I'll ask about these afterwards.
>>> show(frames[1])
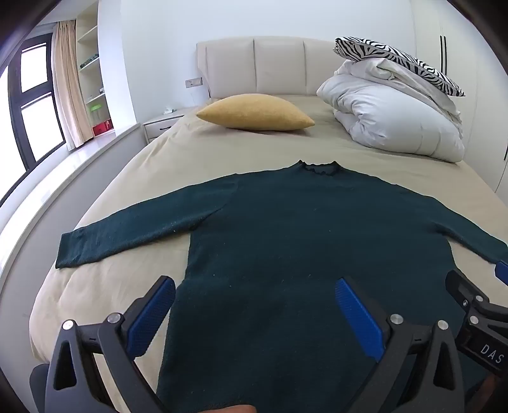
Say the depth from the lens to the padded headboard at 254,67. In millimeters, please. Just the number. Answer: 1315
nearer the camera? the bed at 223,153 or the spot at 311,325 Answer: spot at 311,325
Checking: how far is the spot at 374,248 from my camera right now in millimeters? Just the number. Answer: 248
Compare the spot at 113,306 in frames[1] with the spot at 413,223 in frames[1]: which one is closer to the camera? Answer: spot at 113,306 in frames[1]
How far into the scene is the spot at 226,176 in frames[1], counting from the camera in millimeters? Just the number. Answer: 406
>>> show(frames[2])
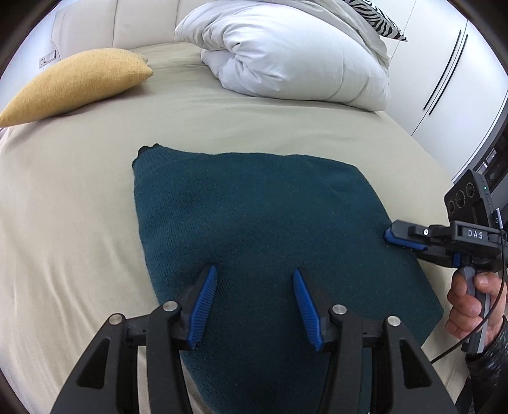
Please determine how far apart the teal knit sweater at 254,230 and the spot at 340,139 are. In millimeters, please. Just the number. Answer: 269
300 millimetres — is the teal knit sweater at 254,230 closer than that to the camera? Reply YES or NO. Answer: YES
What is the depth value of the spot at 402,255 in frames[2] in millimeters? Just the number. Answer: 166
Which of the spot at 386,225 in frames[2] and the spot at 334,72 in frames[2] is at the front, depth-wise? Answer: spot at 386,225 in frames[2]
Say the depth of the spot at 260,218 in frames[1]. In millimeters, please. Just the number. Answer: 299
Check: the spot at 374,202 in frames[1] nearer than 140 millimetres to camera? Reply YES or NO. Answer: NO
